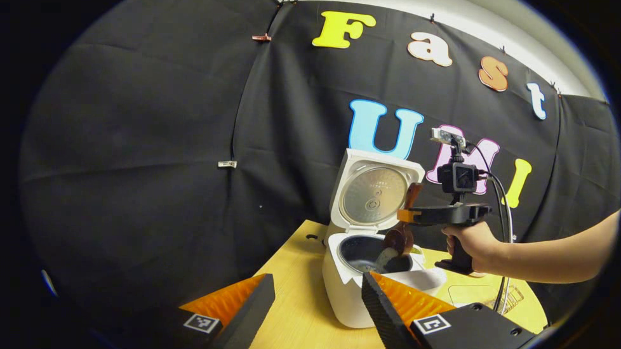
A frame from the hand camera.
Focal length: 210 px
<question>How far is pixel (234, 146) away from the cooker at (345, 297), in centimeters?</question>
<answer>approx 81cm</answer>
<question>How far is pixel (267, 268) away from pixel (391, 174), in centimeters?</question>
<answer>approx 47cm</answer>
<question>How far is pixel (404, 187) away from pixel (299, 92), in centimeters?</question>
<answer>approx 65cm</answer>
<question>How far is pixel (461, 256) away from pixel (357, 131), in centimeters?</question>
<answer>approx 71cm</answer>
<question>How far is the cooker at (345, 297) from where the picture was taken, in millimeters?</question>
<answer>326mm or so.</answer>
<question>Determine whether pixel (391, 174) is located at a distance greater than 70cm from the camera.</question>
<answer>No</answer>
